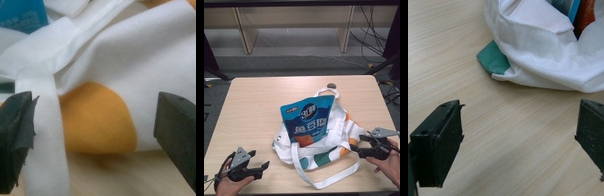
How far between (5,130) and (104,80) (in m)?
0.080

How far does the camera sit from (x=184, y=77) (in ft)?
0.399

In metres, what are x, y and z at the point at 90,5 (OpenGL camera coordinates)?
(-0.006, 0.075, -0.175)

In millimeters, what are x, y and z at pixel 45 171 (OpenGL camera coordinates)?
(-25, -35, -102)

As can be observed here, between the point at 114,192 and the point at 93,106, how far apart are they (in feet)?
0.196

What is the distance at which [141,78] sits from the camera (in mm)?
134

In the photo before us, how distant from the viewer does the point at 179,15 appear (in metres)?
0.127

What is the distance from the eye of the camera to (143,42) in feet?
0.421

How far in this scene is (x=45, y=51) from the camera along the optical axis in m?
0.160

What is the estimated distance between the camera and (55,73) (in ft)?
0.445

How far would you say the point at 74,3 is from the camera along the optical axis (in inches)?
6.83

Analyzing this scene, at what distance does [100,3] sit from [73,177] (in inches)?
5.27

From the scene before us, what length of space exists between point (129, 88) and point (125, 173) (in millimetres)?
60

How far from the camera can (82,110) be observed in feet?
0.433

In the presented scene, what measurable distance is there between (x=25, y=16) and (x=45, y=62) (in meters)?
0.052

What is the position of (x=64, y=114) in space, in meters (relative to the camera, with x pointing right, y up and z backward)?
(-0.020, -0.010, -0.131)

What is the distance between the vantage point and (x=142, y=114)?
12.5cm

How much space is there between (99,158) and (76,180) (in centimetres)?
2.2
